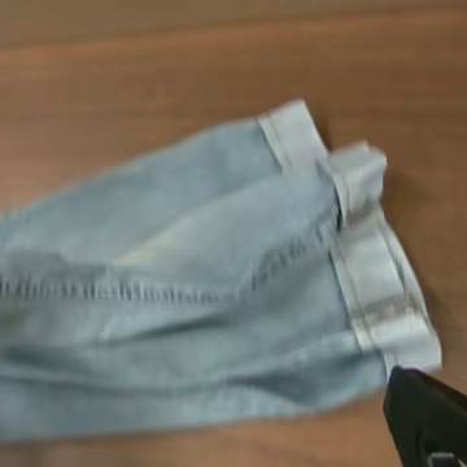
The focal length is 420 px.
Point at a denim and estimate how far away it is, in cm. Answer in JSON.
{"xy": [187, 297], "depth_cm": 26.7}
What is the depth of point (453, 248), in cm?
25.6
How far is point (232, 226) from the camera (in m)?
0.275
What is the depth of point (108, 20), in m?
0.413
